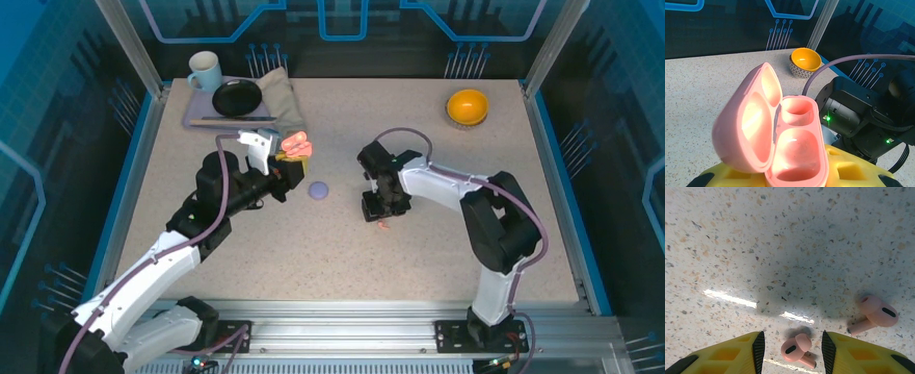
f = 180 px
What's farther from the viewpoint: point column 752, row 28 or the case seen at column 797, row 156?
Point column 752, row 28
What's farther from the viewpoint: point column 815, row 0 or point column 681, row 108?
Point column 815, row 0
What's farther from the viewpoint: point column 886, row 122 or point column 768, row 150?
Point column 886, row 122
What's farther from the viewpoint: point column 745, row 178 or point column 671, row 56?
Point column 671, row 56
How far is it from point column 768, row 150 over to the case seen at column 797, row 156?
1.4 centimetres
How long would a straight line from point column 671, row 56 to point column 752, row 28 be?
27.4 centimetres
